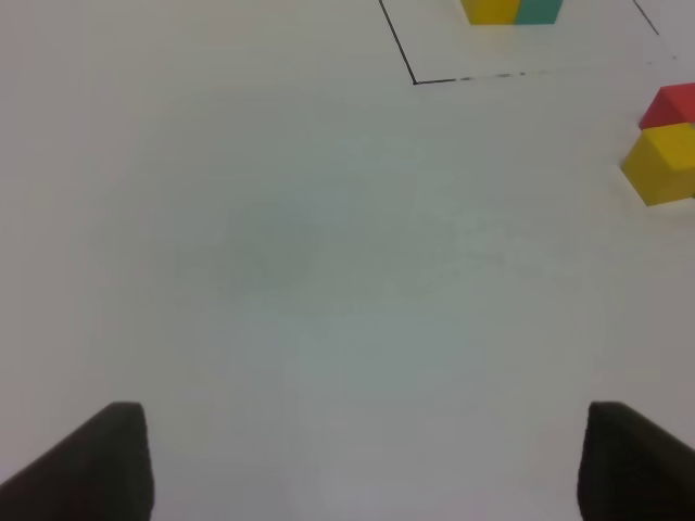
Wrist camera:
For this photo, is the surface at x=106, y=386 or the yellow block seen at x=662, y=163 closer to the camera?
The surface at x=106, y=386 is the nearer one.
How far away does the surface at x=584, y=388 sit from the point where this was shot?
About 376 mm.
does the surface at x=10, y=237 sit further than 300 mm away from the lens
Reply YES or NO.
YES
